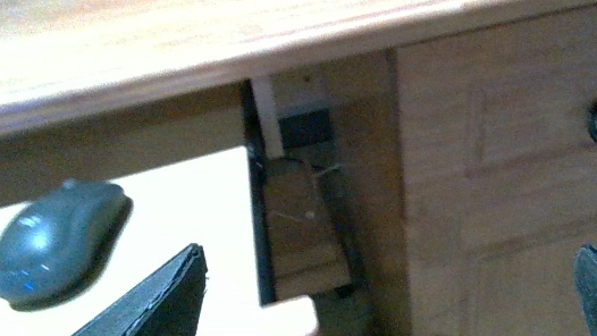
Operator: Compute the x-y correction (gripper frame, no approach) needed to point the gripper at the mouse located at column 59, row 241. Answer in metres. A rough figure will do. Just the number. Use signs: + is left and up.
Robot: (0.16, -0.09)
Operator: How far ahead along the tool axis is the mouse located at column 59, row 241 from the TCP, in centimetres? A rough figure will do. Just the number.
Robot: 11
